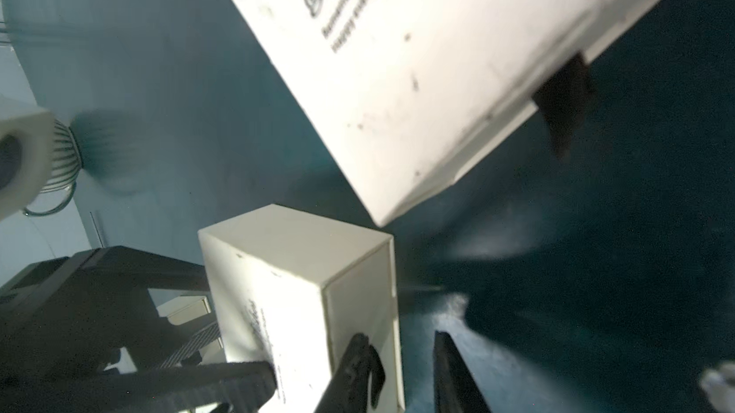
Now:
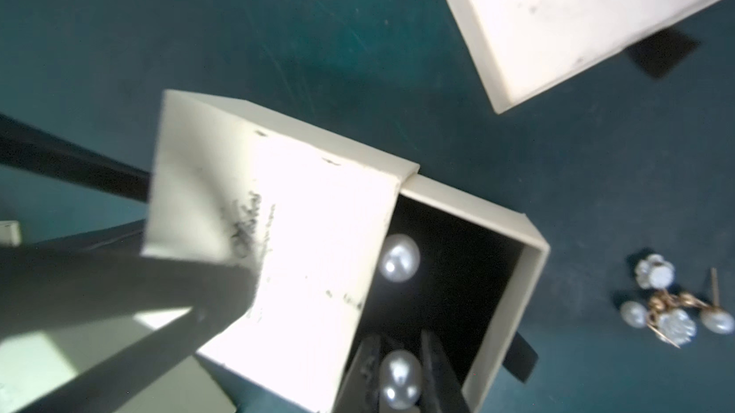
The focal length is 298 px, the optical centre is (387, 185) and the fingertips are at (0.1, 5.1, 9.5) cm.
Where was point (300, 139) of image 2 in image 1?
[259, 257]
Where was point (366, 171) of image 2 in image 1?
[296, 280]
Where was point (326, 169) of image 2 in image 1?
[274, 280]
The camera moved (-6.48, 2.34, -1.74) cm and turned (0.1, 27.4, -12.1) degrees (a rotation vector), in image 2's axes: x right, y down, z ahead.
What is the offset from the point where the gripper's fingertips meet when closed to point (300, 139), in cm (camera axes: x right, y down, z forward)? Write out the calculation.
Same point in image 1: (259, 257)
Lens distortion: small
Without the rotation = (259, 257) rotated by (-0.1, -27.4, 12.1) degrees = (2, 230)
Shift in x = 2 − 300 = -298 px
Pixels from centre = 2 − 387 = -385 px
Depth = (focal length × move right − pixels from centre × move ahead) ÷ shift = (298 × (-6.48) − (-385) × (-1.74)) ÷ (-298) = (-1931.04 − 669.9) ÷ (-298) = -2600.94 ÷ (-298) = 8.7 cm
Right of the camera = (x − centre x) × depth ÷ focal length = (300 − 387) × 8.7 ÷ 298 = -2.5 cm
Down from the camera = (y − centre y) × depth ÷ focal length = (139 − 185) × 8.7 ÷ 298 = -1.3 cm
Offset = (right, down, depth) − fingertips = (-2.5, -1.3, 8.7) − (0.1, 5.1, 9.5) = (-2.6, -6.4, -0.8) cm
Between the fingers? no
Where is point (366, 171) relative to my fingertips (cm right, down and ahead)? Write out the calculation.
Same point in image 1: (296, 280)
Lens distortion: small
Without the rotation = (296, 280) rotated by (-0.1, -27.4, 12.1) degrees = (67, 267)
Shift in x = 67 − 366 = -299 px
Pixels from centre = 67 − 387 = -320 px
Depth = (focal length × move right − pixels from centre × move ahead) ÷ shift = (298 × (-6.48) − (-320) × (-1.74)) ÷ (-299) = (-1931.04 − 556.8) ÷ (-299) = -2487.84 ÷ (-299) = 8.3 cm
Right of the camera = (x − centre x) × depth ÷ focal length = (366 − 387) × 8.3 ÷ 298 = -0.6 cm
Down from the camera = (y − centre y) × depth ÷ focal length = (171 − 185) × 8.3 ÷ 298 = -0.4 cm
Offset = (right, down, depth) − fingertips = (-0.6, -0.4, 8.3) − (0.1, 5.1, 9.5) = (-0.7, -5.5, -1.2) cm
Between the fingers? no
